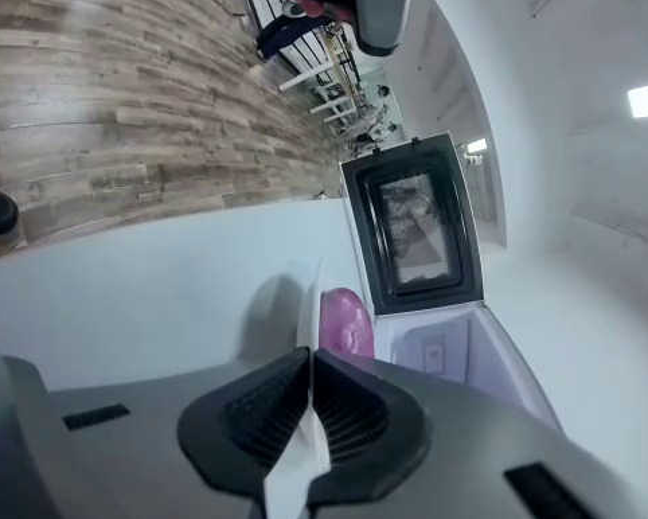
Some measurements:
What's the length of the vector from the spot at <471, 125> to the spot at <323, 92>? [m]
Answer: 3.187 m
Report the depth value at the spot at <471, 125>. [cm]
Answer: 321.1 cm
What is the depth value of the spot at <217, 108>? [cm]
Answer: 106.9 cm
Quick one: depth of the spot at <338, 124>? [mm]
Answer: 4327 mm
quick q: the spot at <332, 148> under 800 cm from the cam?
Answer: yes
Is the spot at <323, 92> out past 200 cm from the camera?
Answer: yes
